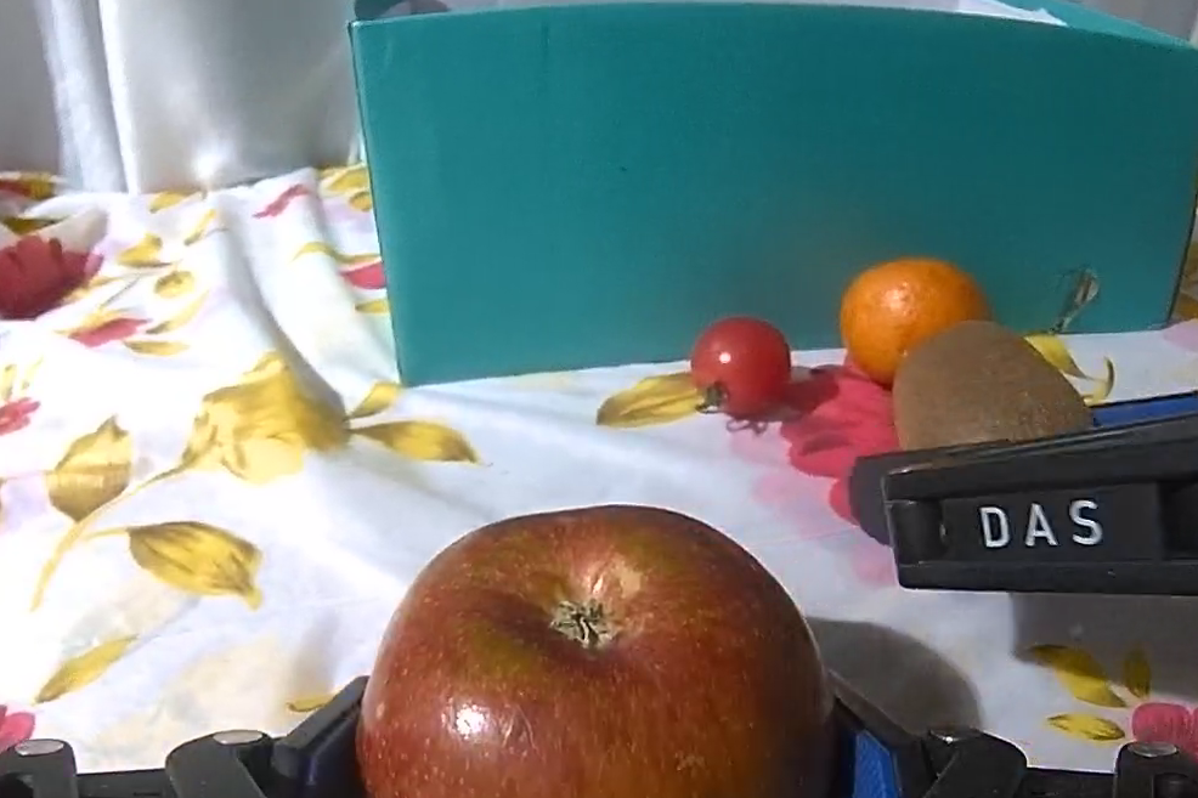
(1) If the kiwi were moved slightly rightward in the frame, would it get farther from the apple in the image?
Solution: Yes
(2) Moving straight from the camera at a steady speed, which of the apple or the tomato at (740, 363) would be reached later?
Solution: The tomato
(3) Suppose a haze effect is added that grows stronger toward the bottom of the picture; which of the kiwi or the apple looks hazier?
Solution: The apple
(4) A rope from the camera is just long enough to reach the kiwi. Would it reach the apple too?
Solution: Yes
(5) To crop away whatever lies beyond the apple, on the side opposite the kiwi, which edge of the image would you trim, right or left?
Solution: Left
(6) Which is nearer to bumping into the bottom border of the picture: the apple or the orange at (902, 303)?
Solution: The apple
